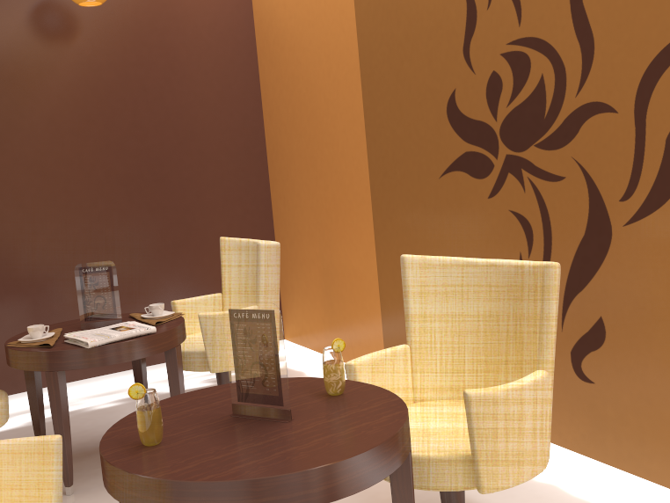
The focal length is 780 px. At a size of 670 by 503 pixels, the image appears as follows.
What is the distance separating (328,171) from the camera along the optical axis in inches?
197

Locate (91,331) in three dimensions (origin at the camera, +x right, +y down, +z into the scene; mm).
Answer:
(-1155, 381, 3669)

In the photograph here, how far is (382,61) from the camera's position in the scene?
4.26 m

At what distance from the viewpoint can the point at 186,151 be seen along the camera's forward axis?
5.58 m

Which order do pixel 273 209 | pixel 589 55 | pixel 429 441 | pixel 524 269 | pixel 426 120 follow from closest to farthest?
pixel 429 441 → pixel 524 269 → pixel 589 55 → pixel 426 120 → pixel 273 209

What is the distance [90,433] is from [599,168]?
10.2ft

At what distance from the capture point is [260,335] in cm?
222

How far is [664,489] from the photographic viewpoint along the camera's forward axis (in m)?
3.07

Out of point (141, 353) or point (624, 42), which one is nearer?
point (624, 42)

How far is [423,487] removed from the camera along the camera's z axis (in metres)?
2.46

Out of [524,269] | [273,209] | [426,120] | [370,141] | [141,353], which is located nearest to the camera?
[524,269]

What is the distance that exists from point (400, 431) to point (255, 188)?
3964 millimetres

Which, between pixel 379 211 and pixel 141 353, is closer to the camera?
pixel 141 353

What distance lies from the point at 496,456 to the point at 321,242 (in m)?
2.98

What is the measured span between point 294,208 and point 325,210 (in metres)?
0.51

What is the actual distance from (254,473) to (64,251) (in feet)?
12.3

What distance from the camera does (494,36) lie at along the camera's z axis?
3.41m

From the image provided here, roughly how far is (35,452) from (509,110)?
91.3 inches

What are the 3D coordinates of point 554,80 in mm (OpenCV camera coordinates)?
(878, -685, 3134)

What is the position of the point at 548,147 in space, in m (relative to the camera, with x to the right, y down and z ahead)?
(0.87, -0.43, 3.22)

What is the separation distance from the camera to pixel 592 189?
303 cm

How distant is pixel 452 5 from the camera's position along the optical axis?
3.65m

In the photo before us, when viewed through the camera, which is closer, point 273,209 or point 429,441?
point 429,441
